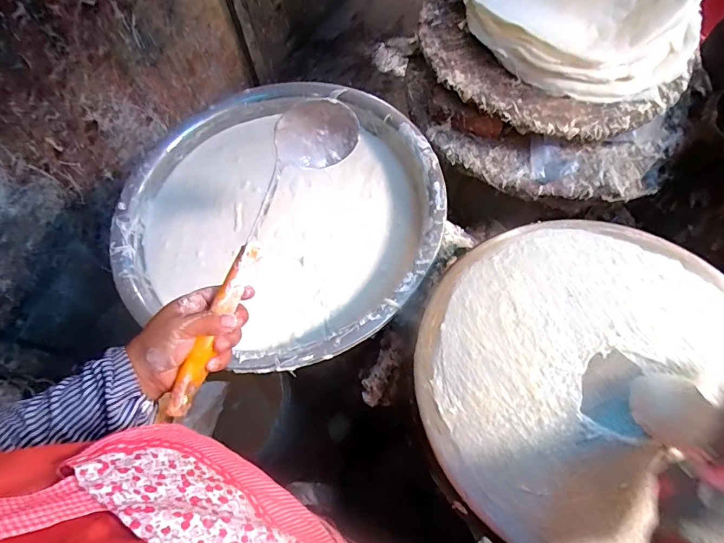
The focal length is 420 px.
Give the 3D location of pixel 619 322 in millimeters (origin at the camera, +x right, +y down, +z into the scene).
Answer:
(278, 55, 458)

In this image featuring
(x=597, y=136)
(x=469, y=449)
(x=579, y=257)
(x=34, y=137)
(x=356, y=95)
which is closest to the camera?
(x=469, y=449)

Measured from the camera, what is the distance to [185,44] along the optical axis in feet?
4.136

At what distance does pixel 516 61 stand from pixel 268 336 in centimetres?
56.6

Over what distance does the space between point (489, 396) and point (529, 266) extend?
0.166m

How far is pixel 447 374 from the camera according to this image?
0.465 m

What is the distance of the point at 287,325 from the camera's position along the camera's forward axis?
61.5cm

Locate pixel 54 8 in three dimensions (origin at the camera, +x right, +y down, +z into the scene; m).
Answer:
(-0.677, -0.579, 0.935)

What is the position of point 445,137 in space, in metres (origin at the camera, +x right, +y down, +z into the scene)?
(0.145, -0.233, 0.738)

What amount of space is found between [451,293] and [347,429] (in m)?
0.796

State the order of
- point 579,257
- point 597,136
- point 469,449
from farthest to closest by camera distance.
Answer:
point 597,136
point 579,257
point 469,449

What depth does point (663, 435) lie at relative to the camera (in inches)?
15.63

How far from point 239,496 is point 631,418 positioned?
1.214 feet

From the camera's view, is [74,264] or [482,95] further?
[74,264]

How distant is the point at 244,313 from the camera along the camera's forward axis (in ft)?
1.410

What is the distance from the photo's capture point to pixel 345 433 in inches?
46.20

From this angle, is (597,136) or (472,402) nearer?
(472,402)

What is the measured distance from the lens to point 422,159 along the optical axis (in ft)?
2.195

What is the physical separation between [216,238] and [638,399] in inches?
23.72

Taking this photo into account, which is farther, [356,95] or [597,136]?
[356,95]

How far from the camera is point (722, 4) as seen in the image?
90.9 centimetres

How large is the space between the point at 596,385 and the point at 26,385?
4.362 ft

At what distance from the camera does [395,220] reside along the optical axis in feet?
2.209
